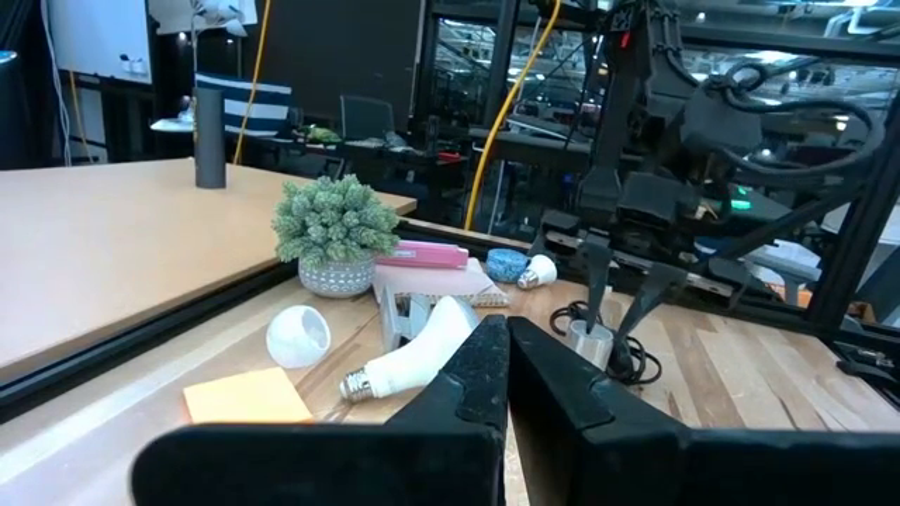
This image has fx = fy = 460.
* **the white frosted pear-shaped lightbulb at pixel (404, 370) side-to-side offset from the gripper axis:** left by 0.053 m
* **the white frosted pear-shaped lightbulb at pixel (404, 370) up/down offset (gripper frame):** down by 0.164 m
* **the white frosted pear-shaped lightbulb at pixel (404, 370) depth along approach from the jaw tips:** 0.230 m
